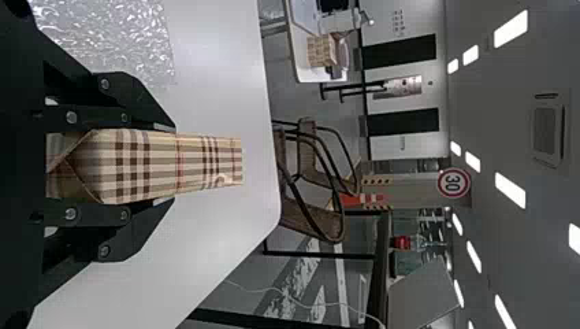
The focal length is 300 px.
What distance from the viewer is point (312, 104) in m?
3.940

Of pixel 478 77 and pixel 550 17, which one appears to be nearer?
pixel 550 17

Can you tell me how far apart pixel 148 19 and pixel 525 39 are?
503.7cm

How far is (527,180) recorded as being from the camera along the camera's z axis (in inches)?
159.56

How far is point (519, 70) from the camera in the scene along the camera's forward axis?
161.98 inches

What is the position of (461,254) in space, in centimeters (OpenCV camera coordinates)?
(472.0, 257.6, 834.2)

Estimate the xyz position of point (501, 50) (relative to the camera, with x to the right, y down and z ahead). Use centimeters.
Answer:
(330.9, -181.1, 471.4)

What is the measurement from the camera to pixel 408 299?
1.049 meters

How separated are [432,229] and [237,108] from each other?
11033 millimetres

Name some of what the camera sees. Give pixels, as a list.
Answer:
- slim tan plaid box (212, 161)

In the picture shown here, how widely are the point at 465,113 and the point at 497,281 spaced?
381.8 cm

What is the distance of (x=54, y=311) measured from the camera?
204 millimetres

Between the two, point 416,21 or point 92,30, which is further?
point 416,21

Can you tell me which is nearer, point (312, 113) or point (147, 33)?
point (147, 33)

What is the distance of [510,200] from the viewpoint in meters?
4.703

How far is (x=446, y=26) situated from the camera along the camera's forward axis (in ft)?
28.976

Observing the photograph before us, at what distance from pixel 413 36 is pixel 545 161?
7181mm

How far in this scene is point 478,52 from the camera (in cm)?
591.2
